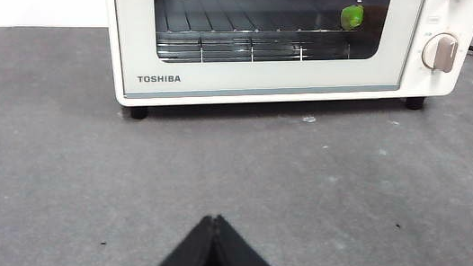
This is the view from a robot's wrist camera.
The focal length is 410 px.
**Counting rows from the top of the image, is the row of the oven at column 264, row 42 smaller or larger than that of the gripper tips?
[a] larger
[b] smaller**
[b]

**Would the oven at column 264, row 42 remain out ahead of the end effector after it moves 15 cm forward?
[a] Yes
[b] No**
[a]

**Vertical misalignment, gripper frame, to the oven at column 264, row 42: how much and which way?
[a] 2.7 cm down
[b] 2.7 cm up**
[b]

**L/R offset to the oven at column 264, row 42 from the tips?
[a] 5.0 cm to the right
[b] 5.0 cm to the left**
[a]

